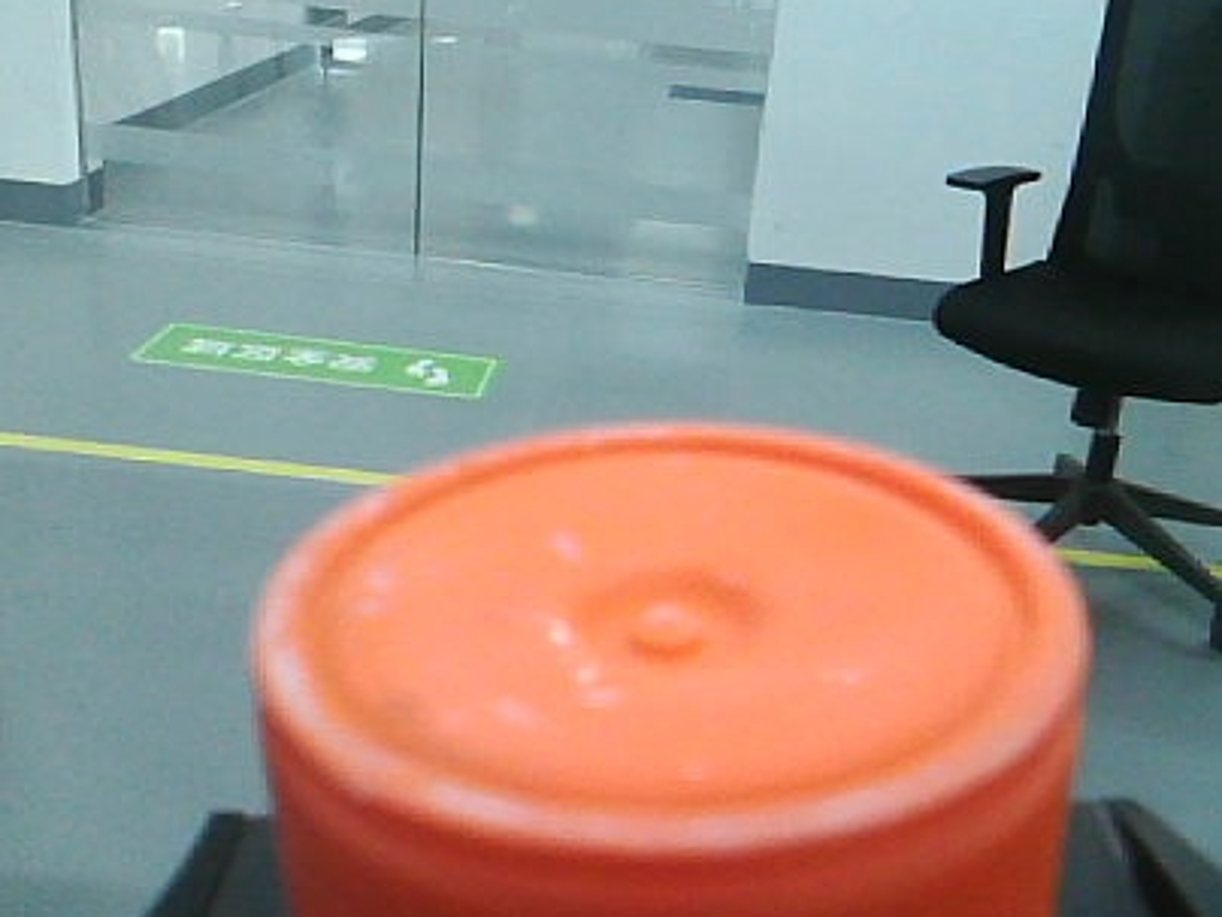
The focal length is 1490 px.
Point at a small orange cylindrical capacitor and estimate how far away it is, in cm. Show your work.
Position in the image: (669, 700)
Edges: (279, 850), (1063, 850)
Size in the image = 1063 − 279 = 784 px
Physical size ≈ 4.1 cm
Depth = focal length × physical size / size in the image = 1490 × 4.1 / 784 = 7.8 cm
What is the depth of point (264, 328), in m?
3.411
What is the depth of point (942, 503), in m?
0.093
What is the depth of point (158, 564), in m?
2.330
